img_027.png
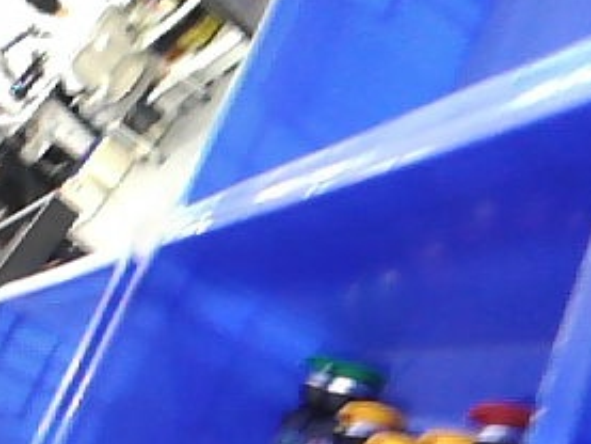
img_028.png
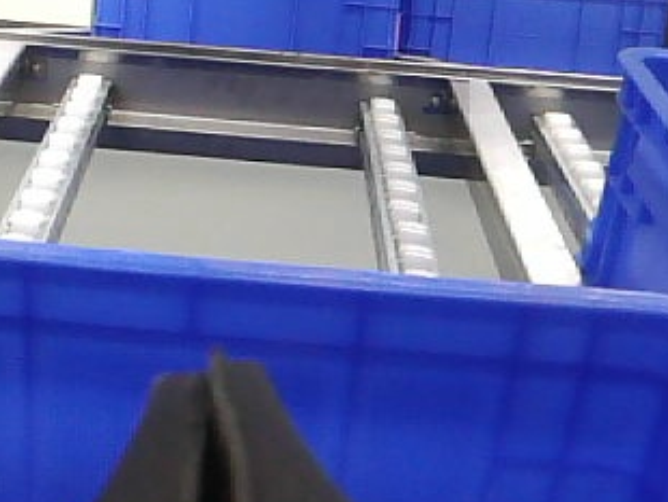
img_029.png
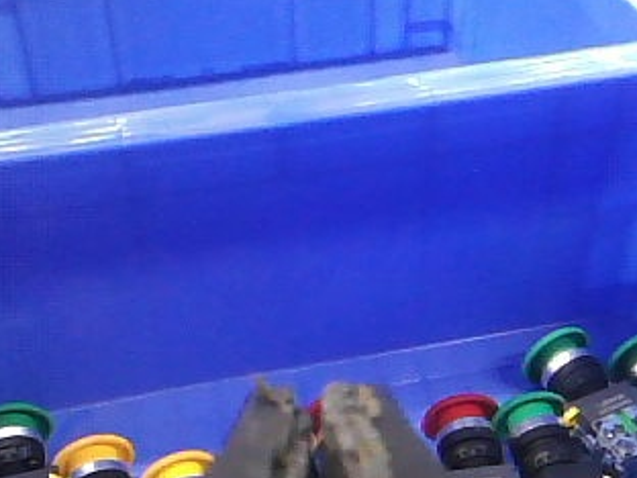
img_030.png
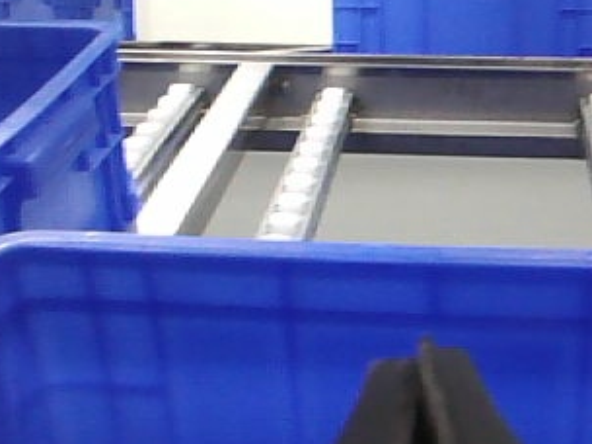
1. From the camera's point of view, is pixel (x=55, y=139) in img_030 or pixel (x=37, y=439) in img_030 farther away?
pixel (x=55, y=139) in img_030
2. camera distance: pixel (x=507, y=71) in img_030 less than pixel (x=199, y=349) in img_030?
no
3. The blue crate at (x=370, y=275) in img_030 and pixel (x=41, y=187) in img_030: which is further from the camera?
pixel (x=41, y=187) in img_030
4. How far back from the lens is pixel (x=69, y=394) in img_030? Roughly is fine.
492 millimeters
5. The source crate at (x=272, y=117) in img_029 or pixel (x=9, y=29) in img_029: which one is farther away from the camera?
pixel (x=9, y=29) in img_029
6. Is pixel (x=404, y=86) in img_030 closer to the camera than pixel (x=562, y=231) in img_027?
no
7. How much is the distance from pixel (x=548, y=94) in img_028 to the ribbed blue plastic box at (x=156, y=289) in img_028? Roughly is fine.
707 millimeters
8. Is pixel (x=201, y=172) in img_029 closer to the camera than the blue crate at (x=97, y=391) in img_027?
yes
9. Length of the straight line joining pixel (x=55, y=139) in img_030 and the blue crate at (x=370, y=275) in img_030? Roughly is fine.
278 millimeters
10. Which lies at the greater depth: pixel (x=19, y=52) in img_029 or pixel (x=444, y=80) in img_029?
pixel (x=19, y=52) in img_029
